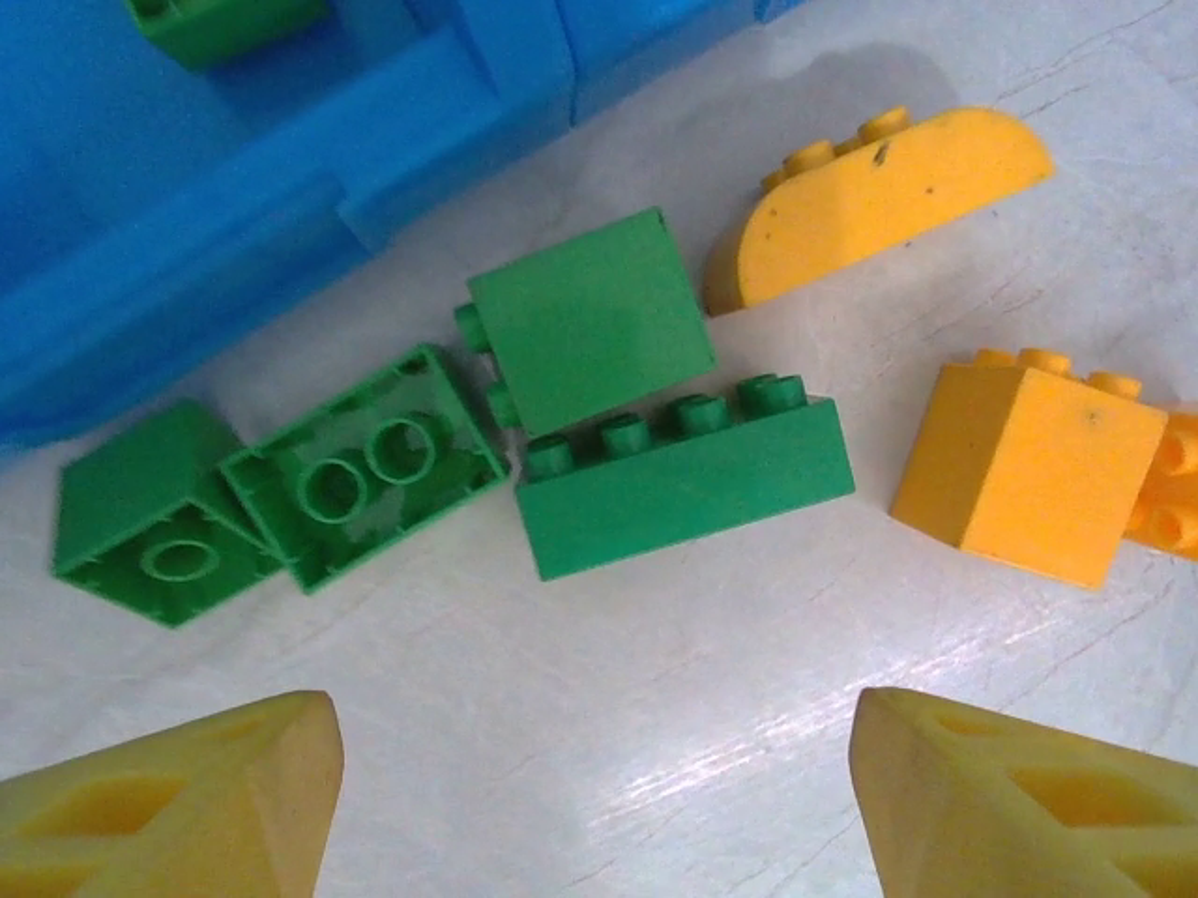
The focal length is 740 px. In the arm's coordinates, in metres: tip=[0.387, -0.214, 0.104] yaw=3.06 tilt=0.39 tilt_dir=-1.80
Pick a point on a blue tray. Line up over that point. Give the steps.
Blue tray: at (180, 204)
Where the gripper would land: (571, 575)
Error right in the image ≈ -0.059 m
Error up in the image ≈ 0.070 m
Image right, in the arm's axes = (cos(yaw), sin(yaw)) = (cos(3.06), sin(3.06)) = (-0.997, 0.082)
Image up, in the arm's axes = (-sin(yaw), cos(yaw)) = (-0.082, -0.997)
Move = error right × image right + error up × image up = -0.059 × (-0.997, 0.082) + 0.070 × (-0.082, -0.997) = (0.053, -0.075) m
New position = tip + move = (0.387, -0.214) + (0.053, -0.075) = (0.440, -0.289) m
Distance to move = √(0.053² + (-0.075)²) = 0.092 m
Already lined up (within 0.02 m)? 0.092 ≥ 0.02, so no
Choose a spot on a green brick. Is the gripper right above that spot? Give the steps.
Green brick: at (197, 32)
Where the gripper would land: (571, 575)
Error right in the image ≈ -0.071 m
Error up in the image ≈ 0.112 m
Image right, in the arm's axes = (cos(yaw), sin(yaw)) = (cos(3.06), sin(3.06)) = (-0.997, 0.082)
Image up, in the arm's axes = (-sin(yaw), cos(yaw)) = (-0.082, -0.997)
Move = error right × image right + error up × image up = -0.071 × (-0.997, 0.082) + 0.112 × (-0.082, -0.997) = (0.062, -0.117) m
New position = tip + move = (0.387, -0.214) + (0.062, -0.117) = (0.449, -0.331) m
Distance to move = √(0.062² + (-0.117)²) = 0.132 m
Lined up (within 0.02 m)? 0.132 ≥ 0.02, so no
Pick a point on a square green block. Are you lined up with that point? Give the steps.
Square green block: at (588, 326)
Where the gripper would land: (571, 575)
Error right in the image ≈ 0.003 m
Error up in the image ≈ 0.054 m
Image right, in the arm's axes = (cos(yaw), sin(yaw)) = (cos(3.06), sin(3.06)) = (-0.997, 0.082)
Image up, in the arm's axes = (-sin(yaw), cos(yaw)) = (-0.082, -0.997)
Move = error right × image right + error up × image up = 0.003 × (-0.997, 0.082) + 0.054 × (-0.082, -0.997) = (-0.007, -0.054) m
New position = tip + move = (0.387, -0.214) + (-0.007, -0.054) = (0.380, -0.268) m
Distance to move = √((-0.007)² + (-0.054)²) = 0.054 m
Lined up (within 0.02 m)? 0.054 ≥ 0.02, so no
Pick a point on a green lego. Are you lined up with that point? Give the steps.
Green lego: at (693, 476)
Where the gripper would land: (571, 575)
Error right in the image ≈ 0.022 m
Error up in the image ≈ 0.027 m
Image right, in the arm's axes = (cos(yaw), sin(yaw)) = (cos(3.06), sin(3.06)) = (-0.997, 0.082)
Image up, in the arm's axes = (-sin(yaw), cos(yaw)) = (-0.082, -0.997)
Move = error right × image right + error up × image up = 0.022 × (-0.997, 0.082) + 0.027 × (-0.082, -0.997) = (-0.024, -0.025) m
New position = tip + move = (0.387, -0.214) + (-0.024, -0.025) = (0.363, -0.239) m
Distance to move = √((-0.024)² + (-0.025)²) = 0.035 m
Lined up (within 0.02 m)? 0.035 ≥ 0.02, so no
